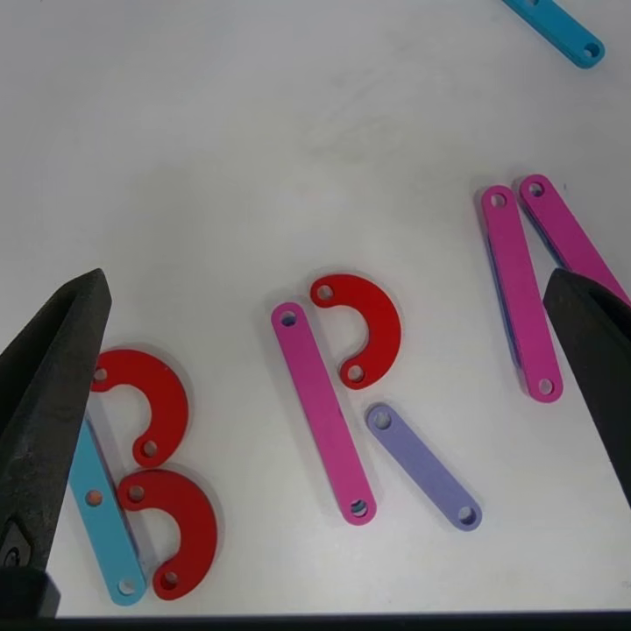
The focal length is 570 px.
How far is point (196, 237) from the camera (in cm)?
34.0
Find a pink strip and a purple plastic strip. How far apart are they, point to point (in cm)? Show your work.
Pink strip: pixel (290, 322), depth ≈ 33.0 cm
Purple plastic strip: pixel (443, 489), depth ≈ 32.1 cm
Difference across the image ≈ 12.8 cm
Depth difference = 33.0 − 32.1 = 0.9 cm
Straight-line distance = √(difference across the image² + depth difference²) = √(12.8² + 0.9²) = 12.8 cm
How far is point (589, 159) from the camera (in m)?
0.353
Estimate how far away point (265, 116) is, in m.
0.352
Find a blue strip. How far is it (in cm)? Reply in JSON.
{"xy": [111, 542], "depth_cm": 30.4}
